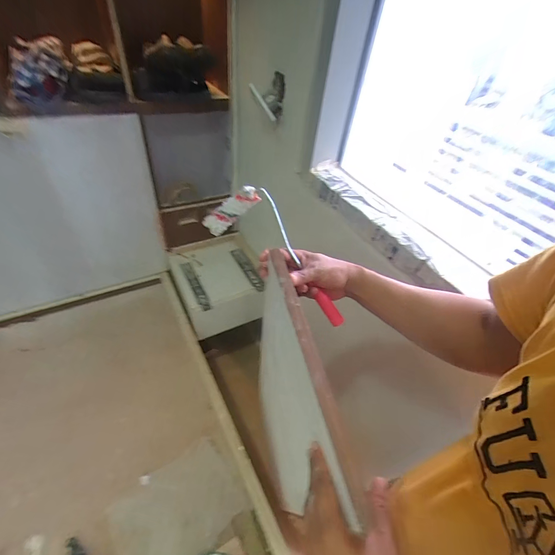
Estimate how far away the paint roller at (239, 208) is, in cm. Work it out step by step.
Opposite edges: (204, 217), (344, 322)
Physical size ≈ 29.9 cm
Size in the image = √((344 − 204)² + (322 − 217)²) = 175 px
Focal length ≈ 300 px
Distance = focal length × physical size / size in the image = 300 × 29.9 / 175 = 51.3 cm
